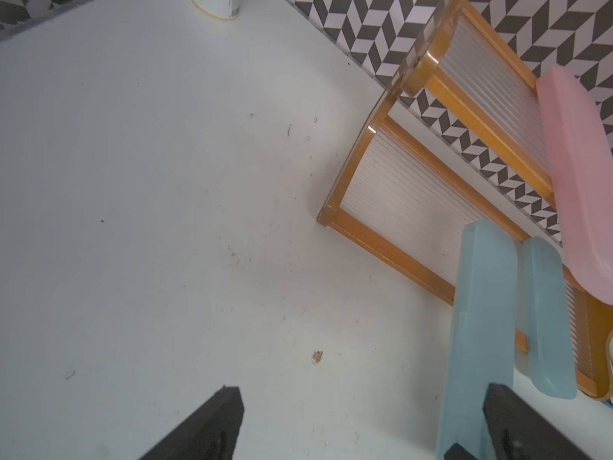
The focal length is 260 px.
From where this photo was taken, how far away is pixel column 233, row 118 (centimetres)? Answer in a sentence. Along the camera's viewing axis, pixel column 233, row 118 is 30.8 cm out.
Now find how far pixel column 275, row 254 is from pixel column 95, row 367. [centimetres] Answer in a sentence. The distance separating pixel column 95, row 367 and pixel column 275, row 254 is roughly 14.6 cm.
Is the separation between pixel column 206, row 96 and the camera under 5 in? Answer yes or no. No.
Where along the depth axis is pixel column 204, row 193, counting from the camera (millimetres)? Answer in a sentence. In camera coordinates, pixel column 204, row 193 has a depth of 266 mm.
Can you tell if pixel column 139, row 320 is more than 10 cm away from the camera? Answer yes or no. Yes.
